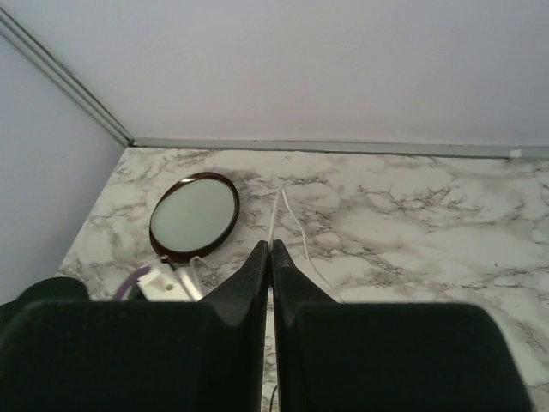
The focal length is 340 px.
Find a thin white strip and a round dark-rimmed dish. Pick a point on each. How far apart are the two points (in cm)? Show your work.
Thin white strip: pixel (27, 51), depth ≈ 68.3 cm
Round dark-rimmed dish: pixel (177, 257), depth ≈ 63.7 cm
Difference in the image plane ≈ 52.5 cm
Depth difference = 68.3 - 63.7 = 4.6 cm
Distance = sqrt(difference in the image plane^2 + depth difference^2) = sqrt(52.5^2 + 4.6^2) = 52.7 cm
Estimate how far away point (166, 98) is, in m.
0.74
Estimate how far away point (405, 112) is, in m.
0.58
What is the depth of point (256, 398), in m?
0.07
